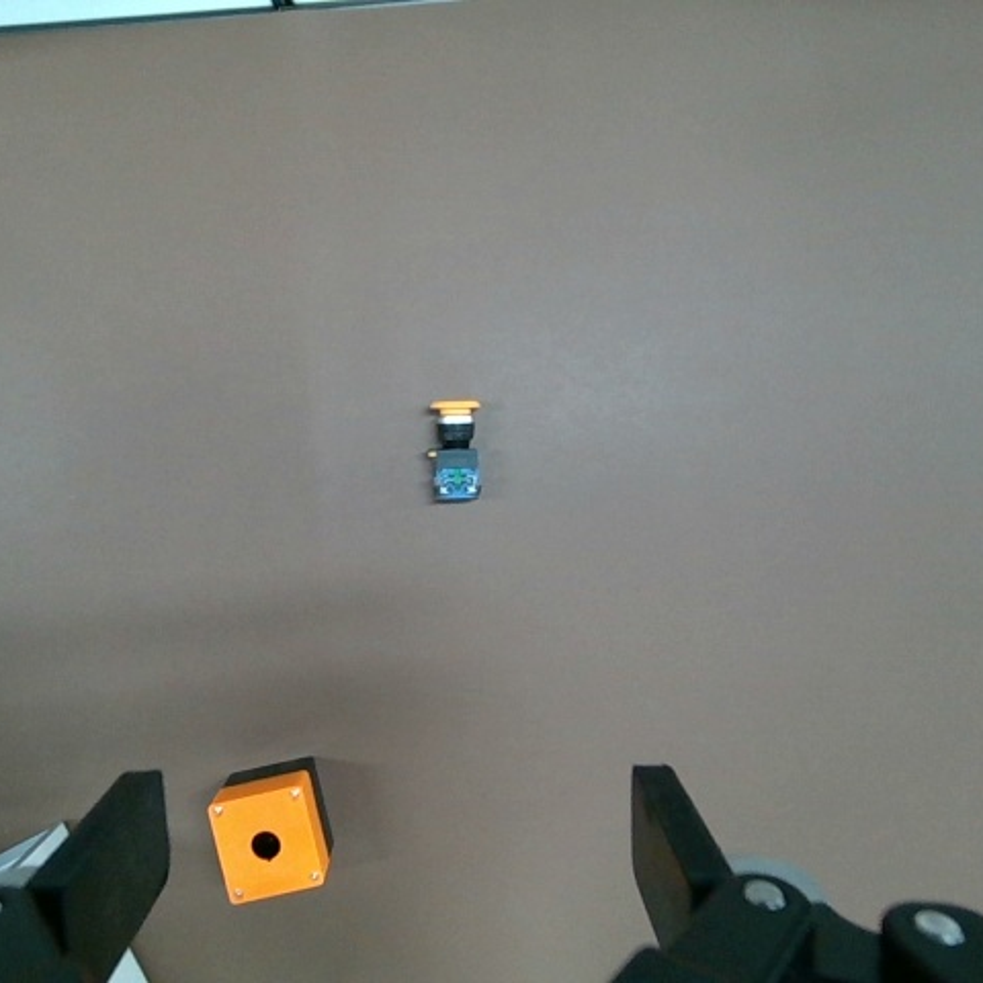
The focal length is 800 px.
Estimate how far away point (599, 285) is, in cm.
62.8
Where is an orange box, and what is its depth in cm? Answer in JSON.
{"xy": [271, 830], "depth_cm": 58.5}
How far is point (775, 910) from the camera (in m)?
0.100
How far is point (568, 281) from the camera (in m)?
0.628
